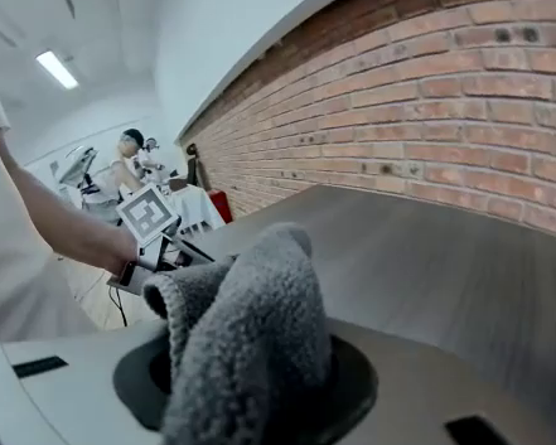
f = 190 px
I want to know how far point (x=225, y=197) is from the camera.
2.17 m

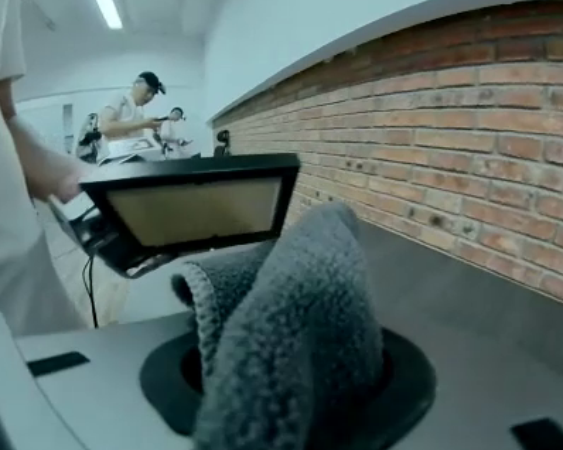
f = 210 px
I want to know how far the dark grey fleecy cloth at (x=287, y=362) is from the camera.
0.06 m

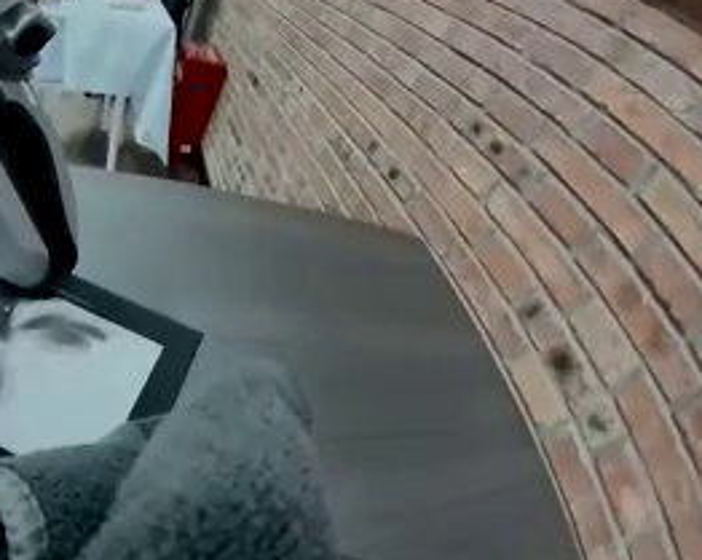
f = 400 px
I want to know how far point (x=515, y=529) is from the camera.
0.46 m

